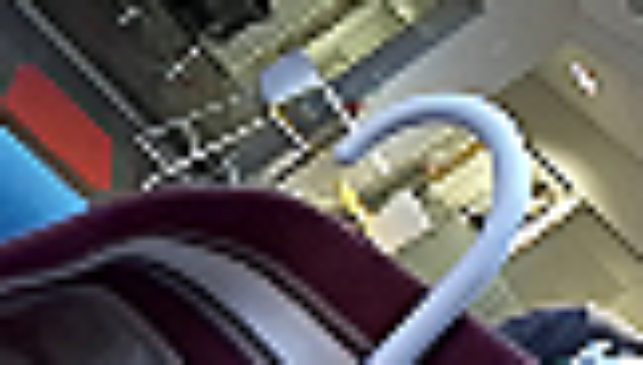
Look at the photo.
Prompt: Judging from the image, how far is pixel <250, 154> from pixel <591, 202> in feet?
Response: 7.0 ft

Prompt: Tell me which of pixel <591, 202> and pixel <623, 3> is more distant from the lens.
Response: pixel <591, 202>

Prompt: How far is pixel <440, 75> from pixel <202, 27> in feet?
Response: 4.2 ft

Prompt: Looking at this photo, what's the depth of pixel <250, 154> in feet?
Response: 12.4 ft

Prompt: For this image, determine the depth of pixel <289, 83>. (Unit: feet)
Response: 10.7 ft

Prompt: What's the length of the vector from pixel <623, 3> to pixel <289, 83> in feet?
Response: 5.4 ft

